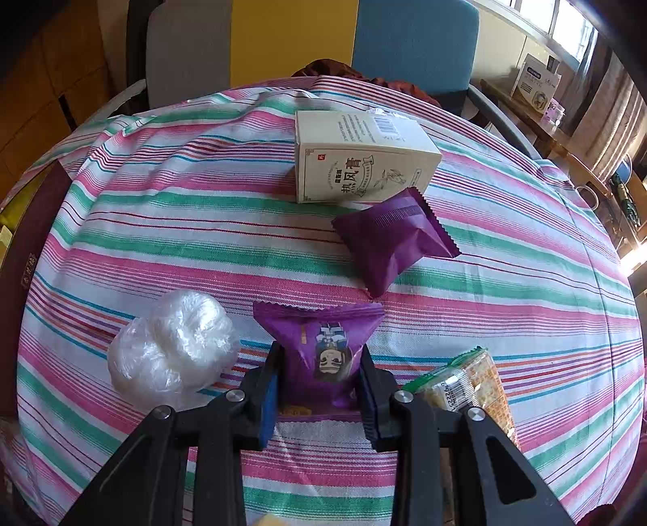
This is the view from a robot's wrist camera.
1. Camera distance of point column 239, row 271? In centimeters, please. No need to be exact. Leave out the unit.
14
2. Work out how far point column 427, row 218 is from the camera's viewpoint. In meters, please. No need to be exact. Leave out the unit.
0.14
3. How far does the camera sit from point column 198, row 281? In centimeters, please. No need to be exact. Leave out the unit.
14
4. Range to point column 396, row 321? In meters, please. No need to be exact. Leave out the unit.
0.14
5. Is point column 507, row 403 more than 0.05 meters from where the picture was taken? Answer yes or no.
Yes.
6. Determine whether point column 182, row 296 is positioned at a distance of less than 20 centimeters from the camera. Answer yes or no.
Yes.
